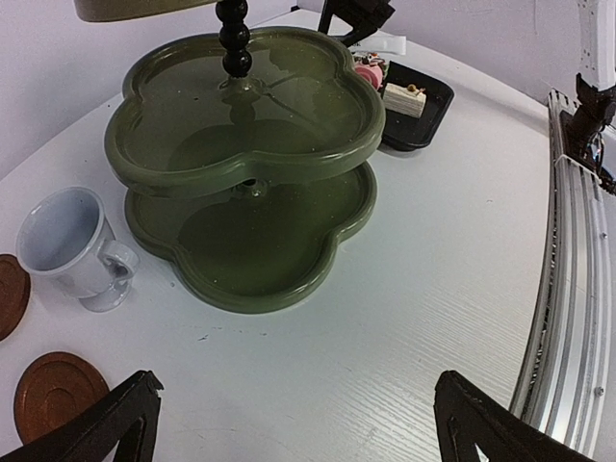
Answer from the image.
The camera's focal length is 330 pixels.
**Question:** Can the camera see the aluminium rail right now?
**Answer:** Yep.

